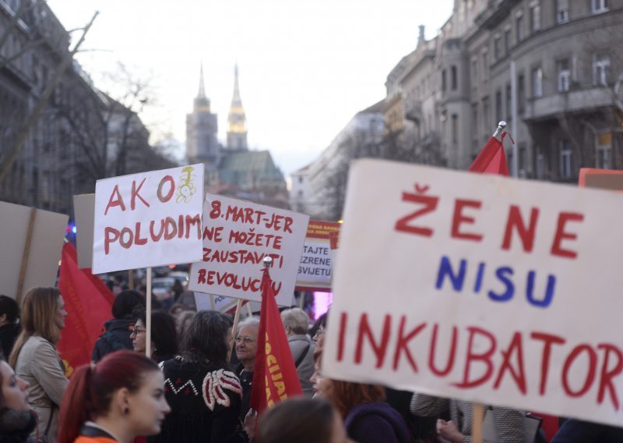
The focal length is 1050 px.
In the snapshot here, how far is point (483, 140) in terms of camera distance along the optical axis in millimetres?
50781

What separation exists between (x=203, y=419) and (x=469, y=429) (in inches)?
57.6

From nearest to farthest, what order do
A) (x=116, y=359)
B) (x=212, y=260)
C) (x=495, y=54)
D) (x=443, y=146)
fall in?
(x=116, y=359) < (x=212, y=260) < (x=495, y=54) < (x=443, y=146)

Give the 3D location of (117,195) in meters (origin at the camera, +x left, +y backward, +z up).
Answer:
(1.29, -7.02, 0.17)

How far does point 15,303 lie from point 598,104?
2911 centimetres

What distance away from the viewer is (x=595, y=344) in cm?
351

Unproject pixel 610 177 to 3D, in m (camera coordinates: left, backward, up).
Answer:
(-1.62, -5.71, 0.24)

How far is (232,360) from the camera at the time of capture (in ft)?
29.0

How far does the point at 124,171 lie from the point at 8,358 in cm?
4215

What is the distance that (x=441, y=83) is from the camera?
2340 inches

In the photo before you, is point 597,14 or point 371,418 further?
point 597,14

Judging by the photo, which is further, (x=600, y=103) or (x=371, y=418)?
(x=600, y=103)

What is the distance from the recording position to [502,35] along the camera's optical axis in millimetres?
46188

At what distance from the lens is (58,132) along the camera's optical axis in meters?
52.3

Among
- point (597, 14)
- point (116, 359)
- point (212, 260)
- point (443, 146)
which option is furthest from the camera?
point (443, 146)

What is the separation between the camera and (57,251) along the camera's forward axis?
8.94m

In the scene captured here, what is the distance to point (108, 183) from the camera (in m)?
7.07

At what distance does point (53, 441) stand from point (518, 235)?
3.39 metres

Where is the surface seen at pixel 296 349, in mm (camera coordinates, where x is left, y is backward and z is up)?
(113, -7785, -949)

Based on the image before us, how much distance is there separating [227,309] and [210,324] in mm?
4183

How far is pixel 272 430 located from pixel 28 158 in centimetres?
4513

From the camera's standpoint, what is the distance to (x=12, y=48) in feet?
165

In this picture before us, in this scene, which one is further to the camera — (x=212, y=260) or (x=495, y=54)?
(x=495, y=54)
